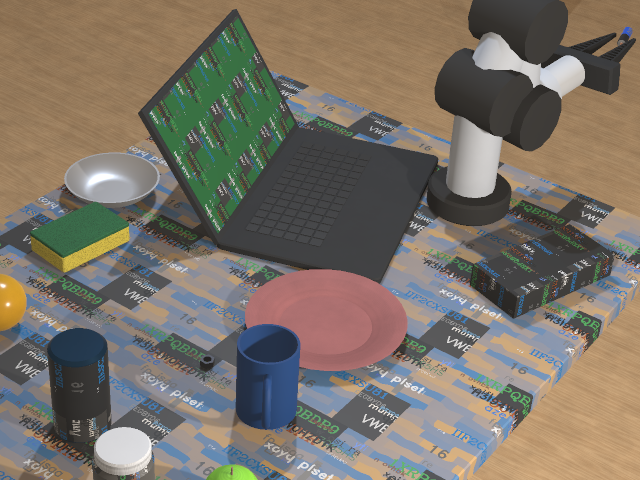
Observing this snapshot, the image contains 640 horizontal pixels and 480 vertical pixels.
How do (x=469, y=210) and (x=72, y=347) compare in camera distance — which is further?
(x=469, y=210)

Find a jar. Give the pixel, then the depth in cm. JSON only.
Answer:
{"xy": [123, 456], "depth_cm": 128.8}

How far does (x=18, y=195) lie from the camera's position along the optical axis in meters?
3.165

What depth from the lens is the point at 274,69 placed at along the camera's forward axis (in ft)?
12.404

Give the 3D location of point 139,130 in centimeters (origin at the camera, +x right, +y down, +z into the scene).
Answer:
(-48.3, -29.3, 345.2)

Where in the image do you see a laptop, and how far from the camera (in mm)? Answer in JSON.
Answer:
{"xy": [278, 166], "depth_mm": 1966}

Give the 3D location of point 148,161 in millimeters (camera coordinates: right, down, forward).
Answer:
(-256, -117, 1924)

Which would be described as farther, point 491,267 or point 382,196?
point 382,196

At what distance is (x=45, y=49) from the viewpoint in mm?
3806

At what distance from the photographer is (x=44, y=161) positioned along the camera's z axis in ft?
10.824

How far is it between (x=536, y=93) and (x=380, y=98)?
188.0 cm

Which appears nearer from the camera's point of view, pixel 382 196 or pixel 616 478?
pixel 382 196

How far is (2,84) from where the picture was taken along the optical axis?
361.9cm

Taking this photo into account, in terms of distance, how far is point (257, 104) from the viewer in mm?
1973

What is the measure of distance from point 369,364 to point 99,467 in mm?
418

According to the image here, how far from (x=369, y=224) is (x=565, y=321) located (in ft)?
1.045

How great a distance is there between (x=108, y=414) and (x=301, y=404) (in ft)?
0.758

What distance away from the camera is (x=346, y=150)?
2.013m

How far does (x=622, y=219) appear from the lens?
1.918 metres
